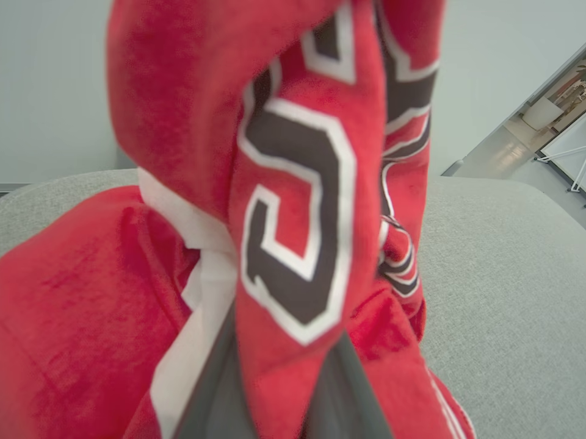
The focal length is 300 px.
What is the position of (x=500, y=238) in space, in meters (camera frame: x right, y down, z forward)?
(0.262, 0.024, 0.393)

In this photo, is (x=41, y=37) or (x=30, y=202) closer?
(x=30, y=202)

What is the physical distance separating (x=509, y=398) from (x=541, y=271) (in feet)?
0.764

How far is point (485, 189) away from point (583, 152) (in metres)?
3.217

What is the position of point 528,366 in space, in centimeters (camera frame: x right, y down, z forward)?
(19.7, 12.3, 25.7)

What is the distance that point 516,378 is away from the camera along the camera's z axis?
0.239m

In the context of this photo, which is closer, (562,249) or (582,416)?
(582,416)

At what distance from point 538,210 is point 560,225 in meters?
0.049

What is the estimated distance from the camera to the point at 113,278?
94mm

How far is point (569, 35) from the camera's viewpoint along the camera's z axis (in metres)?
0.714

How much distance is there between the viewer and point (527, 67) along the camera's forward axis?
74.6 cm

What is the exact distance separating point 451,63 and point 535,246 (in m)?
0.411

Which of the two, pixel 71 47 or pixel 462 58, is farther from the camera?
pixel 462 58

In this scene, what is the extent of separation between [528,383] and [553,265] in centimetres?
25.0

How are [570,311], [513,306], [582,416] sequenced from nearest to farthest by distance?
[582,416], [513,306], [570,311]

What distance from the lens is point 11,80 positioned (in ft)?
1.067

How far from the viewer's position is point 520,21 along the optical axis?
0.611m

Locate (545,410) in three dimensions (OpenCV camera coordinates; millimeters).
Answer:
(194, 146, 233)

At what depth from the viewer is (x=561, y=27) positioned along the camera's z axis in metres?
0.678

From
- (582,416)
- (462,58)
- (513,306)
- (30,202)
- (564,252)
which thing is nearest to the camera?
(30,202)

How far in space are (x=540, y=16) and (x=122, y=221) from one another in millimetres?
882

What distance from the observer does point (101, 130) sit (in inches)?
16.82

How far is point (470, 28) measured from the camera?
0.574 metres
